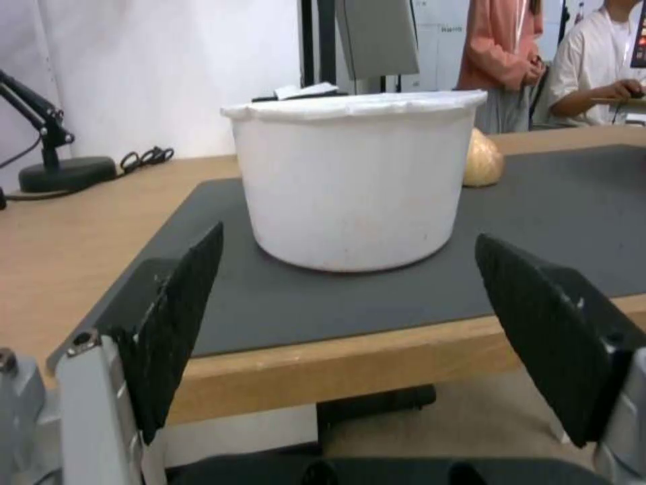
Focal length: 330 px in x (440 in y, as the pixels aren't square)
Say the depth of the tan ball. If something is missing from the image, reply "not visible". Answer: The camera is 42.3 cm from the tan ball.
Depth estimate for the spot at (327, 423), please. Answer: 119.1 cm.
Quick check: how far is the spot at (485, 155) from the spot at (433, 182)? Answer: Approximately 22.5 cm.
